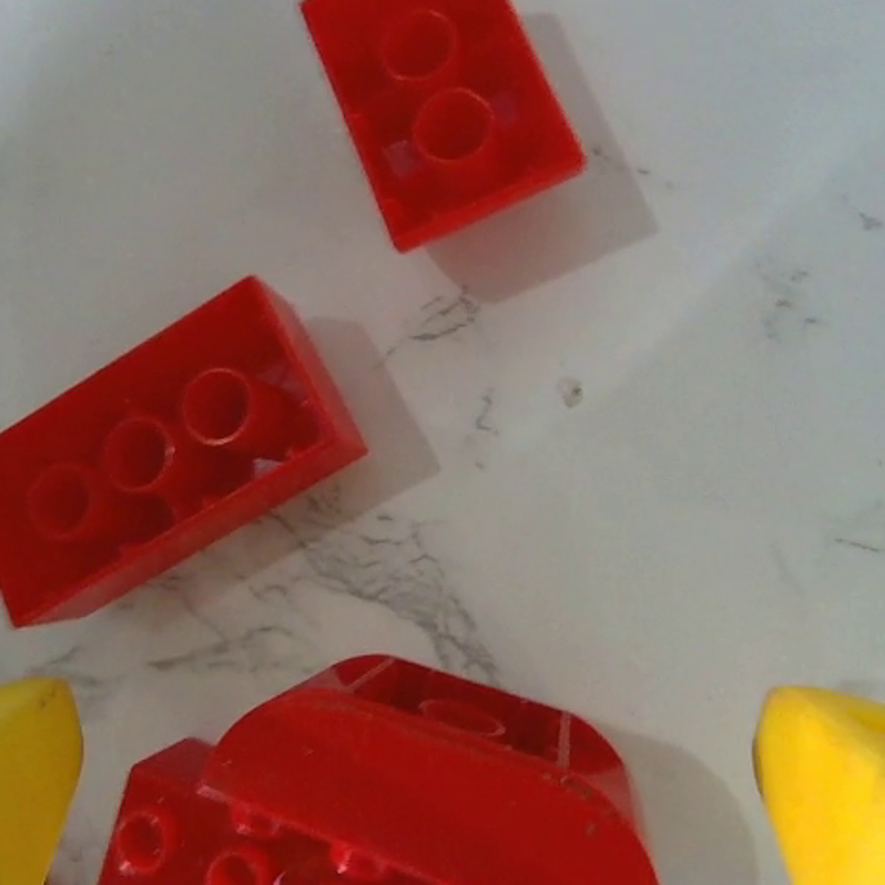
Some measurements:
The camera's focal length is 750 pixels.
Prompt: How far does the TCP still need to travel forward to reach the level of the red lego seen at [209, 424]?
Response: 4 cm

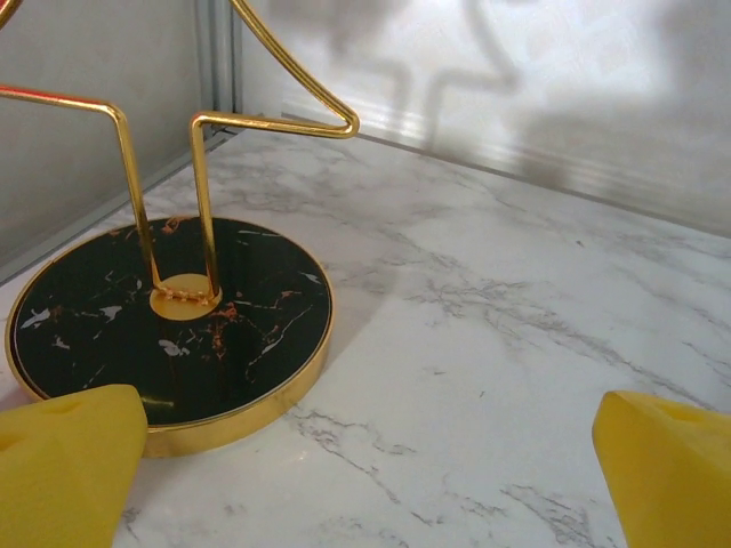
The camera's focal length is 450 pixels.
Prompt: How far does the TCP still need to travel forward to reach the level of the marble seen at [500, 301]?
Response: 18 cm

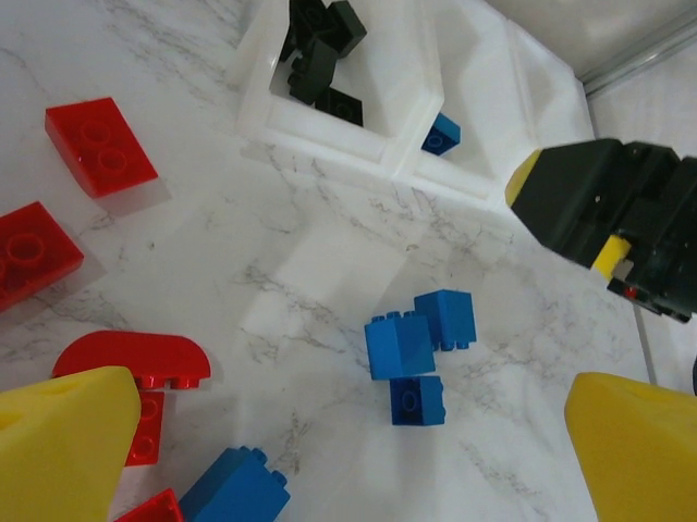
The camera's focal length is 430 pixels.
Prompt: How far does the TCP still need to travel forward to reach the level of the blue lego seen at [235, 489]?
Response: 5 cm

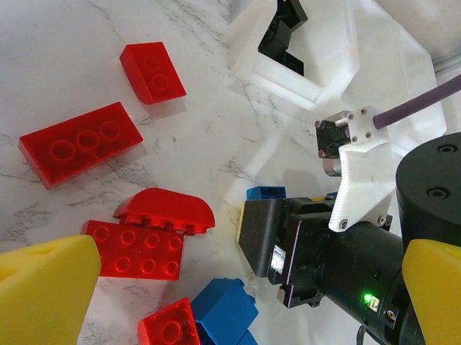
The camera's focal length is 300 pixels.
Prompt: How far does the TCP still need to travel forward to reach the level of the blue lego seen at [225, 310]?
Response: 6 cm

